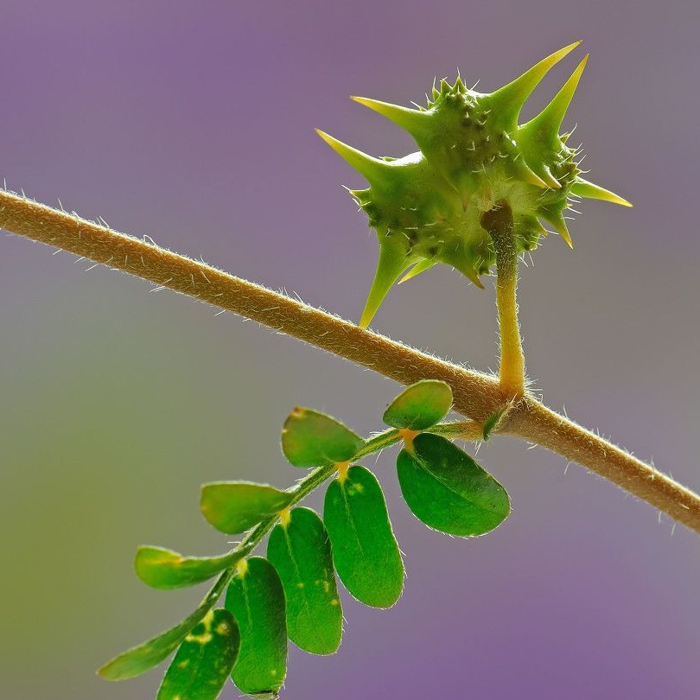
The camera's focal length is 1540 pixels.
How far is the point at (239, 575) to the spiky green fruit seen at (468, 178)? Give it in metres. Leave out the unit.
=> 0.024
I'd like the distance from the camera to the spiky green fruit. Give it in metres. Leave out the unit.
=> 0.080
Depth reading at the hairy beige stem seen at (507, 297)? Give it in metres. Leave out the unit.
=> 0.082
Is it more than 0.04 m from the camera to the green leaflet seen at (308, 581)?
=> yes
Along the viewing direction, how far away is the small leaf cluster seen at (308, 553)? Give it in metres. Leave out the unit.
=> 0.081
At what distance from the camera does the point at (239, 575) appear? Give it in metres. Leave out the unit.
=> 0.080
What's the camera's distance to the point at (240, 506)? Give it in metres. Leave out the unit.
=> 0.077
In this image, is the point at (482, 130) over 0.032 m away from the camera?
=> yes
